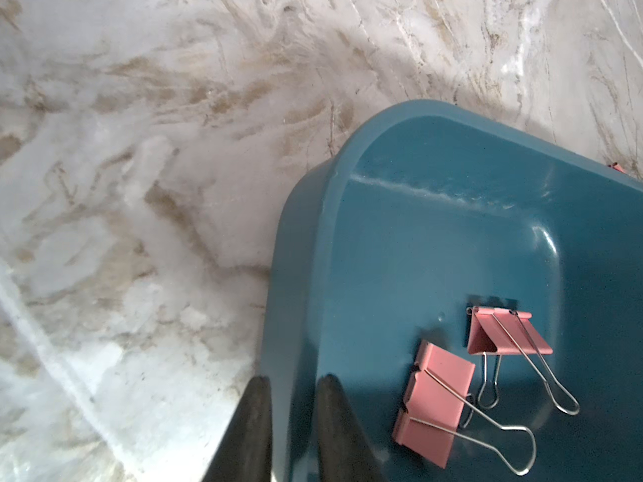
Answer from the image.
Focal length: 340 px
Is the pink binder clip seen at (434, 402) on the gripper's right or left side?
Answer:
Right for the pink binder clip seen at (434, 402).
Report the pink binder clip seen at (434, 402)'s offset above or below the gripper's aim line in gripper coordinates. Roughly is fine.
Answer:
Move the gripper 8 cm down.
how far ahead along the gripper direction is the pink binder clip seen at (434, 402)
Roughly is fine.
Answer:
5 cm in the pointing direction.
